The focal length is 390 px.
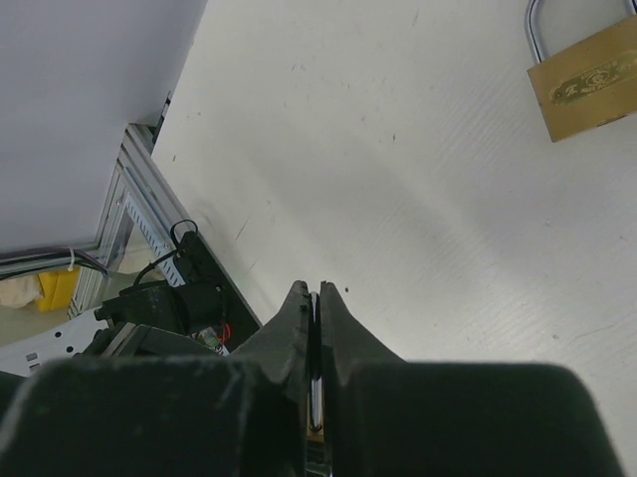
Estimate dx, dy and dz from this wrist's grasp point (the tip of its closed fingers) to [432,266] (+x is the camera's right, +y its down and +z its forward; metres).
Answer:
(0.095, 0.004, 0.174)

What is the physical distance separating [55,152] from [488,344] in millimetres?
617

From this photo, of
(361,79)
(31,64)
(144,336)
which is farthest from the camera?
(31,64)

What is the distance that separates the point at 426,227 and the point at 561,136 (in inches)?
4.54

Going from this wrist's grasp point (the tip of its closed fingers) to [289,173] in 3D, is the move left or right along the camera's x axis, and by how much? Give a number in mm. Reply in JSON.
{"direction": "left", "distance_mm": 31}

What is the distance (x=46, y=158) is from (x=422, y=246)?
55.2 cm

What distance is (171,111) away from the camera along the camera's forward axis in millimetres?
518

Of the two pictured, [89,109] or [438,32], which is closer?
[438,32]

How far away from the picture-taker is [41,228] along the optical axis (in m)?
0.647

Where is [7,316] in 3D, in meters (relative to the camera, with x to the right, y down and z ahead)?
(-1.865, 0.450, 2.287)

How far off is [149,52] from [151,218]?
0.237 m

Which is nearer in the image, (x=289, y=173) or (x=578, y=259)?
(x=578, y=259)

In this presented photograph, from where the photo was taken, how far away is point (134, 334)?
0.568 ft

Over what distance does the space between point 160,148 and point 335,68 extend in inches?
12.32

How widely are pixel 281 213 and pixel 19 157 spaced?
0.399m

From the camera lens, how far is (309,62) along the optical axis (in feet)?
1.203

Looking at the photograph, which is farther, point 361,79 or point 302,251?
point 302,251

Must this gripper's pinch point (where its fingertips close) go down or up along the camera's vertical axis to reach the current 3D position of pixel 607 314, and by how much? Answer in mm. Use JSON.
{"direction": "down", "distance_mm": 31}

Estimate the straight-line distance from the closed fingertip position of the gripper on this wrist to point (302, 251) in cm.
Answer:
26.3

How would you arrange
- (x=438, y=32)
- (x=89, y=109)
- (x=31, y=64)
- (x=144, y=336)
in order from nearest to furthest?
1. (x=144, y=336)
2. (x=438, y=32)
3. (x=31, y=64)
4. (x=89, y=109)

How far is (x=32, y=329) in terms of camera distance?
7.573ft

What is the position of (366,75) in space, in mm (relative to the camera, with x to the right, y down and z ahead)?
(40, -143, 332)

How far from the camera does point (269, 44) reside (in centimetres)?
39.4

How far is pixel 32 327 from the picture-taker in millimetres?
2320

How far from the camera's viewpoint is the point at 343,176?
0.363 metres

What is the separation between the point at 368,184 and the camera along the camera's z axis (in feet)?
1.141

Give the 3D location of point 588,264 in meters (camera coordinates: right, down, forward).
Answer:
(0.178, 0.016, 0.254)
